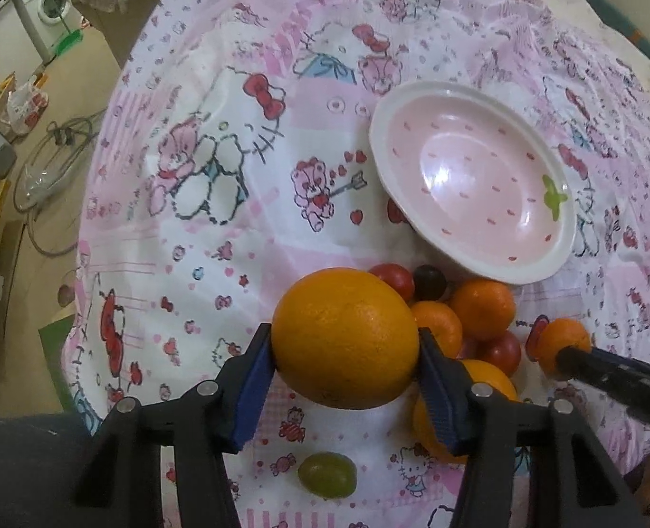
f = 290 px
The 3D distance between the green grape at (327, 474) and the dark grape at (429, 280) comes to one hundred twenty-eight millimetres.
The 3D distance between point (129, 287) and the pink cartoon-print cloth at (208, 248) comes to sixty-two millimetres.
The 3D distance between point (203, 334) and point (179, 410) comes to ninety-three millimetres.
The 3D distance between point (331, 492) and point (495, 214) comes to two hundred thirty millimetres.
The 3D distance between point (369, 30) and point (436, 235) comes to two hundred sixty-two millimetres.
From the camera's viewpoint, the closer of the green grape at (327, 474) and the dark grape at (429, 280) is the green grape.
